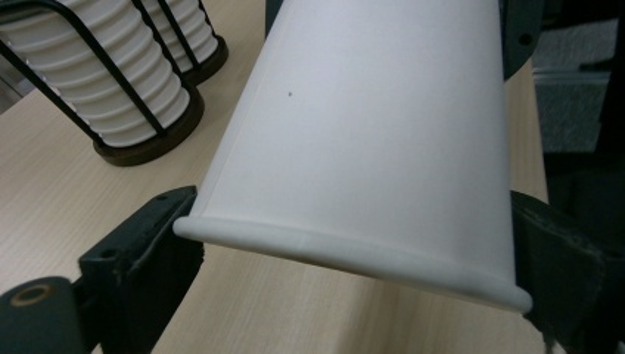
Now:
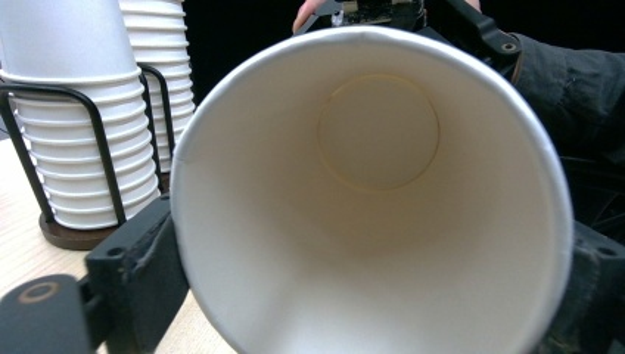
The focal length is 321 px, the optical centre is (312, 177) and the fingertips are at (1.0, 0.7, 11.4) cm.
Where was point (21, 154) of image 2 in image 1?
[40, 87]
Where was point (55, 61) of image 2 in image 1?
out of view
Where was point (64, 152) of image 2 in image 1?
[73, 73]
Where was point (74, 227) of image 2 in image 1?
[122, 146]
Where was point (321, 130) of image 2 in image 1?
out of view
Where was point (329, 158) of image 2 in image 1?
out of view
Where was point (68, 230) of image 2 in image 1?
[119, 150]
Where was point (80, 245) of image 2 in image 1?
[133, 160]
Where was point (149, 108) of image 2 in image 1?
[138, 0]
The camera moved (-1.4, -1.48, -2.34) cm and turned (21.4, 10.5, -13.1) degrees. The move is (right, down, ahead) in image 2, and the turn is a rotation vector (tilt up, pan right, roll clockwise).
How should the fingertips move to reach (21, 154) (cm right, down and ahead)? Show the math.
Match in image 1: (40, 87)
Lens distortion: small
Without the rotation = (40, 87) rotated by (-21.4, -10.5, 13.1) degrees = (-34, 131)
Disparity in x = -34 - 21 = -55 px
Pixels from centre = -34 - 312 = -346 px
Depth = (focal length × move right - pixels from centre × move ahead) / disparity = (321 × (-1.4) - (-346) × (-2.34)) / (-55) = (-449.4 - 809.64) / (-55) = -1259.04 / (-55) = 22.9 cm
Right of the camera ≈ -21.0 cm
Down from the camera ≈ -1.7 cm
Offset = (right, down, depth) - fingertips = (-21.0, -1.7, 22.9) - (1.0, 0.7, 11.4) = (-22.0, -2.4, 11.5) cm
Between the fingers? no
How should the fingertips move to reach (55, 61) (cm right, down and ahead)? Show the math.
Match in image 1: out of view, so can't triangulate
Depth ≈ 20.6 cm
Right of the camera ≈ -16.7 cm
Down from the camera ≈ -7.5 cm
Offset = (right, down, depth) - fingertips = (-16.7, -7.5, 20.6) - (1.0, 0.7, 11.4) = (-17.7, -8.2, 9.2) cm
Between the fingers? no
